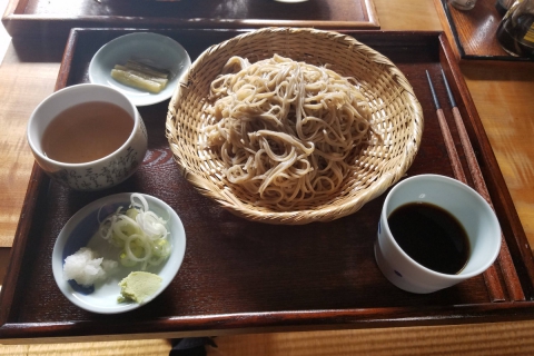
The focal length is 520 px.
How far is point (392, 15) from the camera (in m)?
0.60
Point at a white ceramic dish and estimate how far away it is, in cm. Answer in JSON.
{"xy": [91, 239], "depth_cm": 38.4}
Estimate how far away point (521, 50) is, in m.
0.56
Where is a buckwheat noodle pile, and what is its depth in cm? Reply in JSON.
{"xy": [286, 128], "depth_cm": 45.4}
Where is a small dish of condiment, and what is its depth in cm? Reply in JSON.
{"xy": [114, 256], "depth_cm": 38.0}
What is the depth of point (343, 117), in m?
0.47
